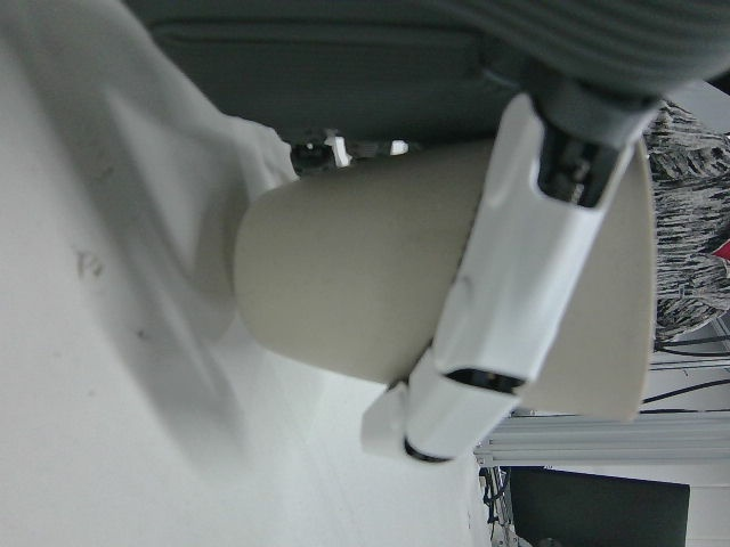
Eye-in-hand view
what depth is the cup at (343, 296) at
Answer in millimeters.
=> The photo places the cup at (343, 296) at a depth of 119 millimeters.
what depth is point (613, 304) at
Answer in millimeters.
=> The photo places point (613, 304) at a depth of 96 millimeters.
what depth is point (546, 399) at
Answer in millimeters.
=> The photo places point (546, 399) at a depth of 108 millimeters.
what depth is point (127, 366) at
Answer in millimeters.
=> The photo places point (127, 366) at a depth of 127 millimeters.
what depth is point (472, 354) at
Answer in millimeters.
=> The photo places point (472, 354) at a depth of 83 millimeters.
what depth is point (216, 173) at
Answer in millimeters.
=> The photo places point (216, 173) at a depth of 174 millimeters.
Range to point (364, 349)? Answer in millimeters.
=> In this image, the depth of point (364, 349) is roughly 120 millimeters.
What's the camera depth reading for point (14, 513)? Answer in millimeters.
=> Point (14, 513) appears at a camera distance of 96 millimeters.
